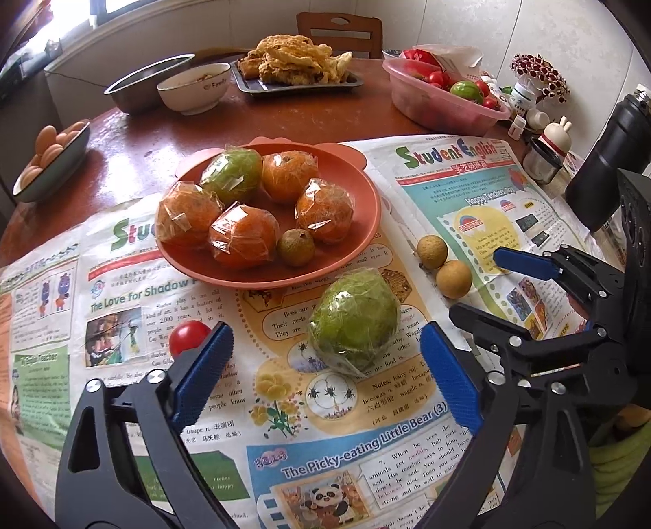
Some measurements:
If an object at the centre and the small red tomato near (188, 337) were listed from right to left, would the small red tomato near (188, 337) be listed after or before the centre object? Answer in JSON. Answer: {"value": "after"}
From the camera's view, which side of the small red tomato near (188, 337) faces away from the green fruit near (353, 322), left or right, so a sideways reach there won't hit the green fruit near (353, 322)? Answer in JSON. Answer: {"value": "left"}
